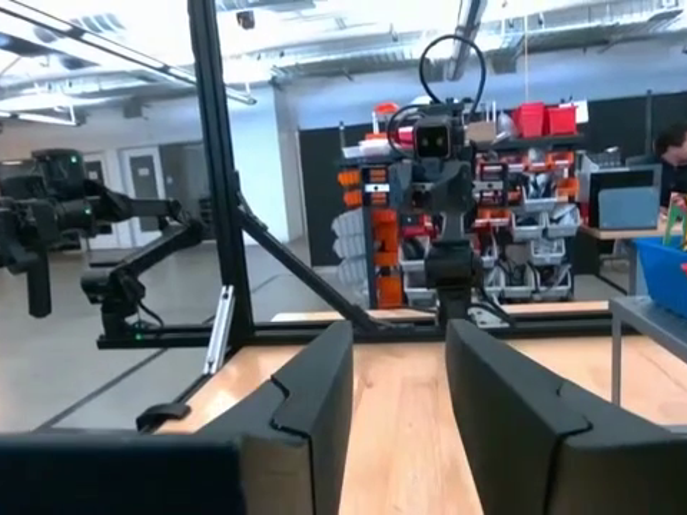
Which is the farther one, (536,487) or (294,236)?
(294,236)

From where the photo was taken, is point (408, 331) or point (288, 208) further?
point (288, 208)

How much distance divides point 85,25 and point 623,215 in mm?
3989

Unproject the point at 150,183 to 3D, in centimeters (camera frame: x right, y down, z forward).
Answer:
(-193.3, -74.1, 473.3)

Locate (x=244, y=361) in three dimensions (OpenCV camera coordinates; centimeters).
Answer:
(-15.6, 16.4, 73.8)

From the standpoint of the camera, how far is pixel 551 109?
2151 millimetres

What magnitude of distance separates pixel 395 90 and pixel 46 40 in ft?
9.988

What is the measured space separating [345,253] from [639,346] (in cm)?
247.4

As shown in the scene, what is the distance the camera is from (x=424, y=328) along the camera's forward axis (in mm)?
761

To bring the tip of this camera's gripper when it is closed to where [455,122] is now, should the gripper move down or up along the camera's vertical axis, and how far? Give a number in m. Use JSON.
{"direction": "up", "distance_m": 0.186}

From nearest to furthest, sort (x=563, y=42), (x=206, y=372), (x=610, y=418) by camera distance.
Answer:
1. (x=610, y=418)
2. (x=206, y=372)
3. (x=563, y=42)

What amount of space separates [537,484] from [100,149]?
5417 millimetres

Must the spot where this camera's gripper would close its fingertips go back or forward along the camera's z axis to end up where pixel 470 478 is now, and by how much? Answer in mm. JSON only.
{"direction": "forward", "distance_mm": 294}

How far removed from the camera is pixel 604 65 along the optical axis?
13.027ft

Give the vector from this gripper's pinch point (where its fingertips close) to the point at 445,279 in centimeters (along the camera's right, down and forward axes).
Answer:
(14.6, 1.5, 61.5)

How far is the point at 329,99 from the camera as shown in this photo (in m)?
4.680

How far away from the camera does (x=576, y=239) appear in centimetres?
235.7

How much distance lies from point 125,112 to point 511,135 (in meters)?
3.980

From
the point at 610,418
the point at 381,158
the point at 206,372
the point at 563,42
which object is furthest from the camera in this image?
the point at 563,42

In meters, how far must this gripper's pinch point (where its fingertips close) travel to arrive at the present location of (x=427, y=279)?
0.638

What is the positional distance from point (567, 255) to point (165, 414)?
6.970 ft

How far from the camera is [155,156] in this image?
4720 mm

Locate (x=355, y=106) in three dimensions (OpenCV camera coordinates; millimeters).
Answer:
(124, -1506, 4655)

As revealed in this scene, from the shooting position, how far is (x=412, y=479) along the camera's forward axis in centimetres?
40.8

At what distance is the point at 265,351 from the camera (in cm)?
77.4

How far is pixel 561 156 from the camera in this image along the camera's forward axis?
2.195m
